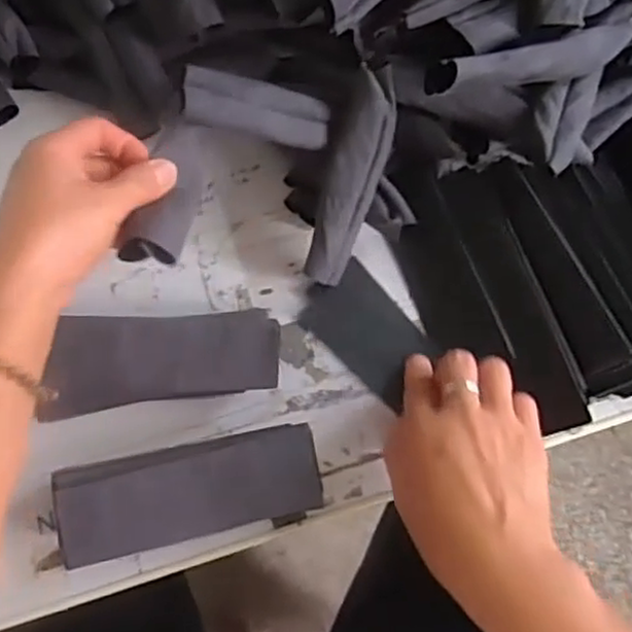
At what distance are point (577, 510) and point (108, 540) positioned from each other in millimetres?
992

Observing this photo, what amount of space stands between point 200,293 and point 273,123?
130 millimetres

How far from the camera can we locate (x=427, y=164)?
512 mm

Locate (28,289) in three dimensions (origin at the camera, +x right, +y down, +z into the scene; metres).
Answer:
(-0.137, -0.013, 0.334)

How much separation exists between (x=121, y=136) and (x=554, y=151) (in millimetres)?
262

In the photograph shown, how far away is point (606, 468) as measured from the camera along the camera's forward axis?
128.8 centimetres

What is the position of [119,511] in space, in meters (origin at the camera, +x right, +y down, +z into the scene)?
(-0.115, 0.112, 0.424)

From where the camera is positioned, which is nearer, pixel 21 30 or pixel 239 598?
pixel 21 30

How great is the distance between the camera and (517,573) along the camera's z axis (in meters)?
0.392

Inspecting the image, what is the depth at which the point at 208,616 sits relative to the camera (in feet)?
3.848

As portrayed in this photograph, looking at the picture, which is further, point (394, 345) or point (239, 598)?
point (239, 598)

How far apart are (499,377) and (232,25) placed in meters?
0.288

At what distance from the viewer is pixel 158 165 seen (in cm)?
40.5

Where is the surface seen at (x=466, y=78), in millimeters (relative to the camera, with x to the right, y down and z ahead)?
(90, -144, 449)

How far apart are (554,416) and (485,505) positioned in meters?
0.099

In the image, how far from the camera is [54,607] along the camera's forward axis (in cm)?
43.8

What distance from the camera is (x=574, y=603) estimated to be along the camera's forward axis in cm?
38.8

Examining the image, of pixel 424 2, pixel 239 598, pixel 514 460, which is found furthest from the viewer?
pixel 239 598

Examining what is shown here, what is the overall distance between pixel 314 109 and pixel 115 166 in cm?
14.1

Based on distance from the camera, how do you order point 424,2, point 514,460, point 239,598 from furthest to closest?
point 239,598, point 424,2, point 514,460

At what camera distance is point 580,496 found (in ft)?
4.101

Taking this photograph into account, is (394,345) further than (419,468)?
Yes

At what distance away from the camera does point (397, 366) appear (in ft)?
1.636
